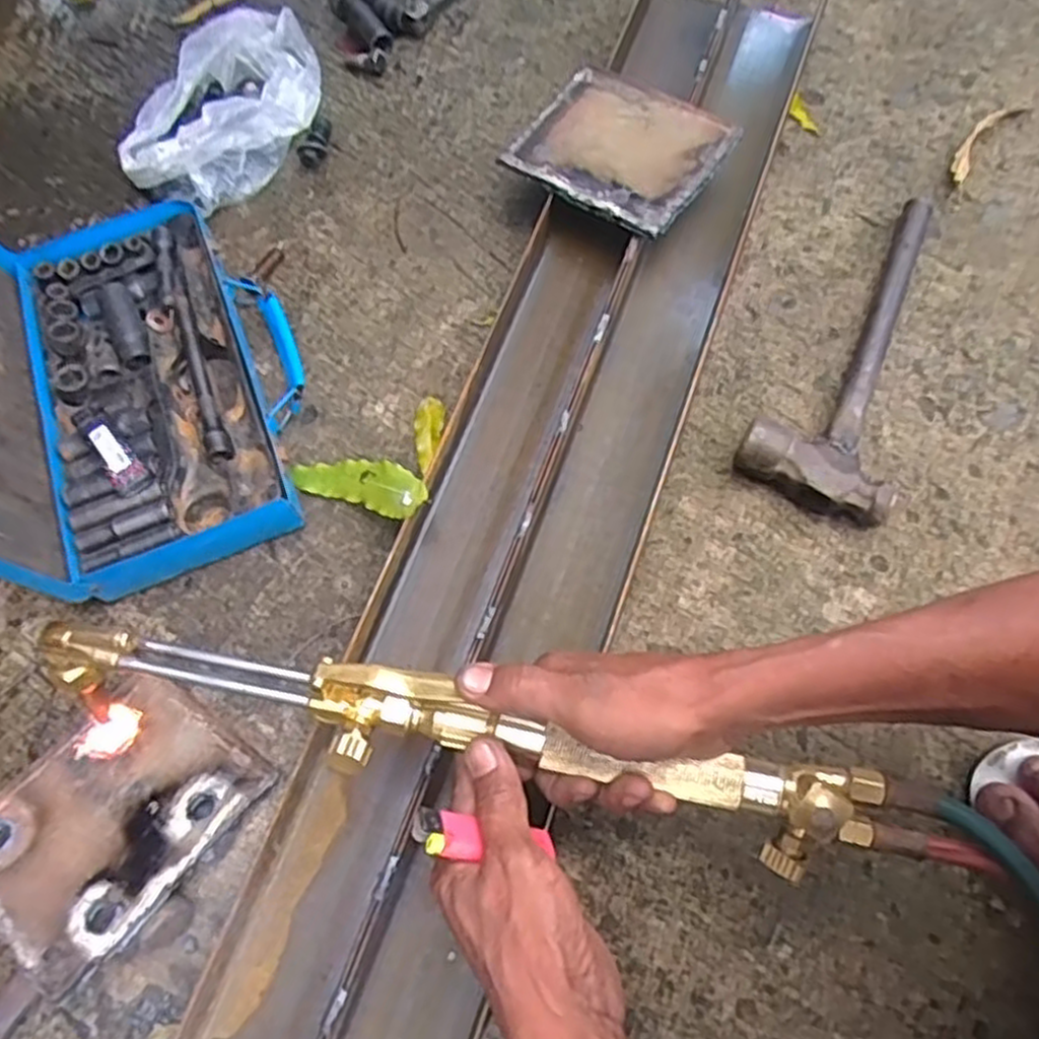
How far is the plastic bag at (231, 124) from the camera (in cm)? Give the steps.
Opposite edges: (287, 8), (166, 197)
Actual size parallel to the image plane ≈ 19.8 cm
Size in the image = √((287 - 166)² + (197 - 8)²) = 224 px
Focal length ≈ 790 px
Distance from the camera = focal length · actual size / size in the image = 790 · 19.8 / 224 = 69.8 cm
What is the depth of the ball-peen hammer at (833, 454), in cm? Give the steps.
Opposite edges: (931, 204), (778, 490)
Actual size parallel to the image plane ≈ 23.3 cm
Size in the image = √((931 - 778)² + (490 - 204)²) = 324 px
Distance from the camera = focal length · actual size / size in the image = 790 · 23.3 / 324 = 56.8 cm
